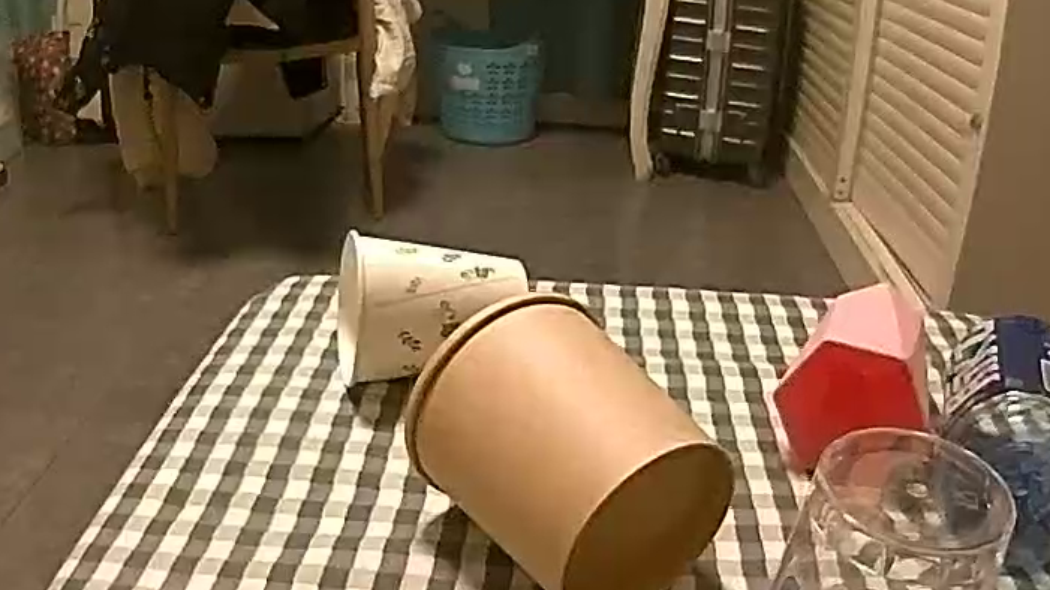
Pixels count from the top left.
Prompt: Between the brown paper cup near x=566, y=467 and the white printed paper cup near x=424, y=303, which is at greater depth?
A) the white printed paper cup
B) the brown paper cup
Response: A

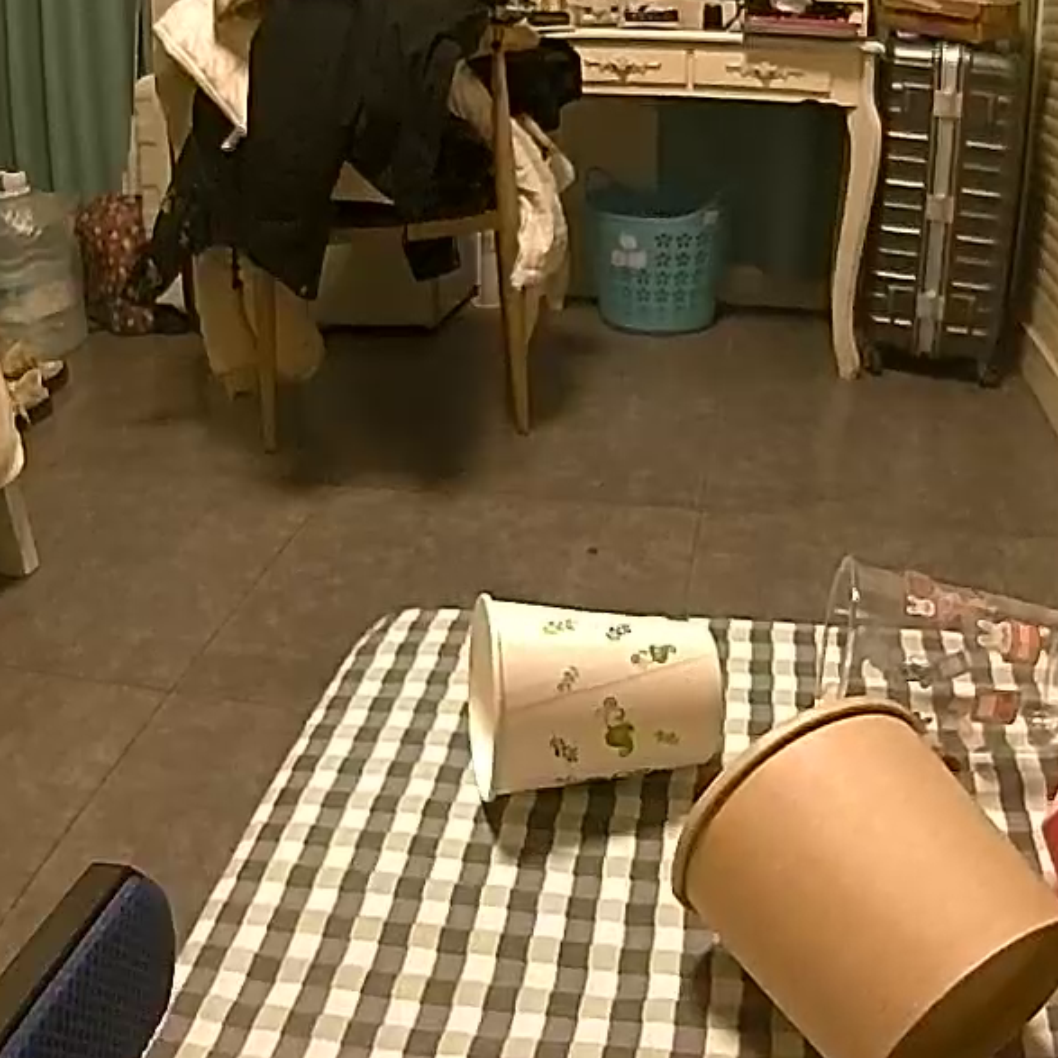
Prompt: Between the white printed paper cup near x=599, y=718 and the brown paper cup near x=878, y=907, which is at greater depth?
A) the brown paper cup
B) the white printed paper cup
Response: B

